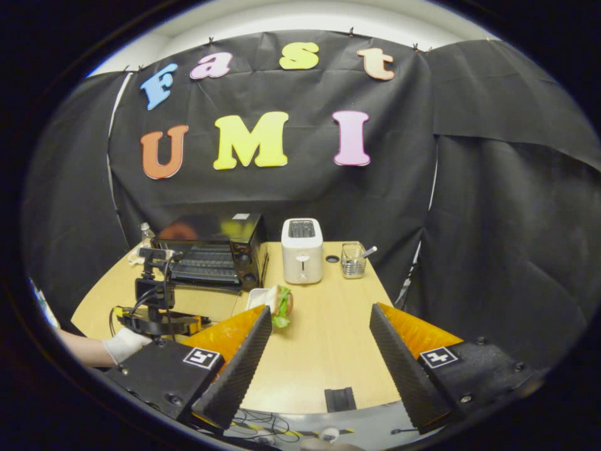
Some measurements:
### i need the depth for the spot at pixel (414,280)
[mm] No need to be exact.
1048 millimeters.

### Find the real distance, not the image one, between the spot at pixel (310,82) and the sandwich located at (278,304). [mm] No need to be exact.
1037 millimeters.

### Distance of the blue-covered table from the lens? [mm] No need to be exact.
I can't answer that: there isn't a blue-covered table in the photo.

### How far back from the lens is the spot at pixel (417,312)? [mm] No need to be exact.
959 millimeters.

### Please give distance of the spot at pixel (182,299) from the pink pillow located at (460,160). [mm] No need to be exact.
I don't see any pink pillow in this image.

